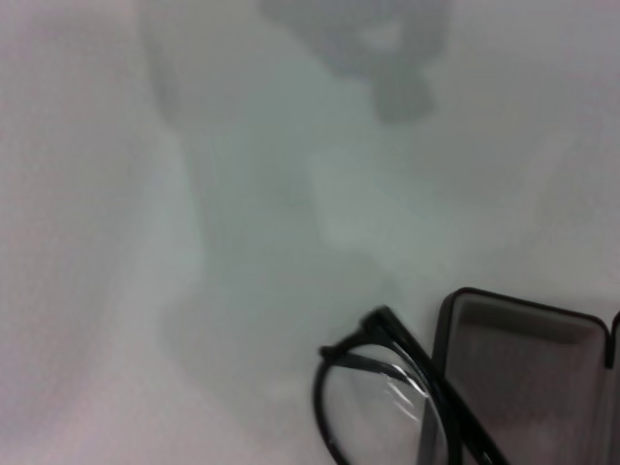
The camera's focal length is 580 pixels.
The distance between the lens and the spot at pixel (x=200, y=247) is 25 cm.
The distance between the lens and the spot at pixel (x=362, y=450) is 24 cm.
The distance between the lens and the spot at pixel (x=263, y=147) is 27 cm.
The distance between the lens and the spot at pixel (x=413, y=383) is 25 cm.
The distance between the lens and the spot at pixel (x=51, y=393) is 23 cm.
